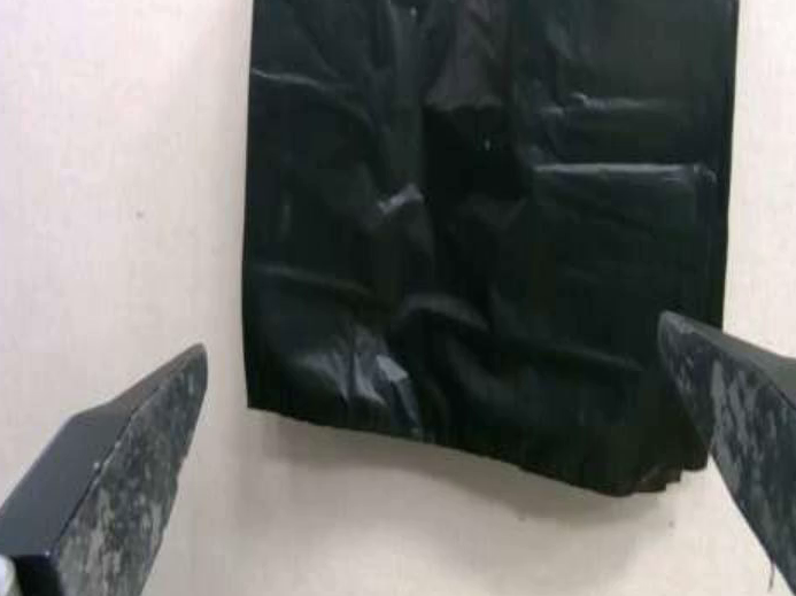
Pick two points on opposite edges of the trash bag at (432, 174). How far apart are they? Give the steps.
Real size ~ 31.8 cm
Edges: (247, 166), (727, 188)
Apparent size = sqrt((727 - 247)**2 + (188 - 166)**2) = 481 px
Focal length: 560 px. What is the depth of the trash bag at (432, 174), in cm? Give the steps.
Distance from the camera = focal length * real size / apparent size = 560 * 31.8 / 481 = 37.0 cm
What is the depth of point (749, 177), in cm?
37.4
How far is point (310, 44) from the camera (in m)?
0.389
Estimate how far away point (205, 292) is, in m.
0.510
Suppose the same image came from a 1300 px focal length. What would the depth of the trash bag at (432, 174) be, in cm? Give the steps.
Distance from the camera = focal length * real size / apparent size = 1300 * 31.8 / 481 = 85.9 cm
